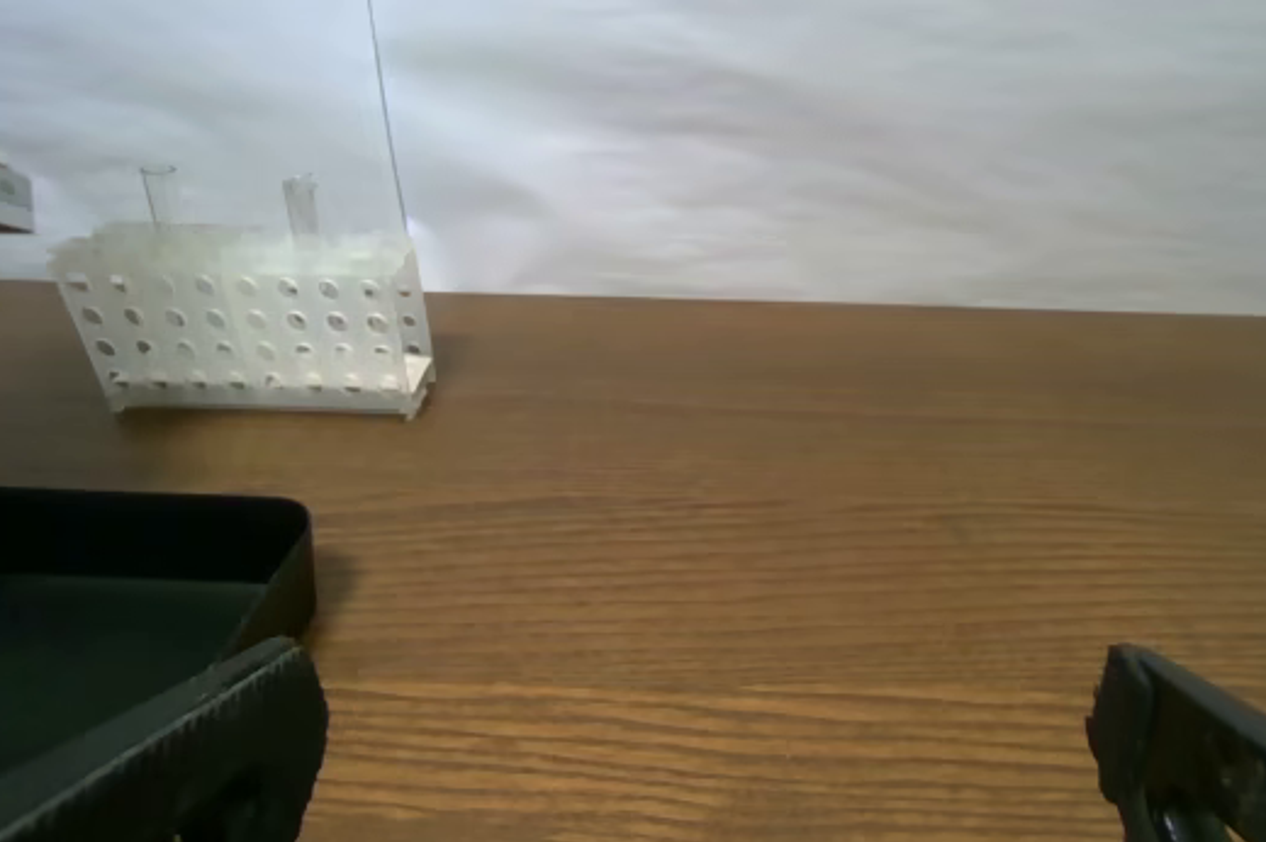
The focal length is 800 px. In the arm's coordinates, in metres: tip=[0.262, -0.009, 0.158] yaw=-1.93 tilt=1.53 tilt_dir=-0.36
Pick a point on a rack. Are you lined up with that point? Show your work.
Rack: pixel (249, 320)
Going straight down, the gripper lands: below the image
Offset right in the image ≈ -0.259 m
Offset up in the image ≈ 0.341 m
Image right, in the arm's axes = (cos(yaw), sin(yaw)) = (cos(-1.93), sin(-1.93)) = (-0.352, -0.936)
Image up, in the arm's axes = (-sin(yaw), cos(yaw)) = (0.936, -0.352)
Move = offset right × image right + offset up × image up = -0.259 × (-0.352, -0.936) + 0.341 × (0.936, -0.352) = (0.410, 0.122) m
Goal = tip + move = (0.262, -0.009) + (0.410, 0.122) = (0.672, 0.113) m
Length of the move = √(0.410² + 0.122²) = 0.428 m
Lined up (within 0.02 m)? 0.428 ≥ 0.02, so no
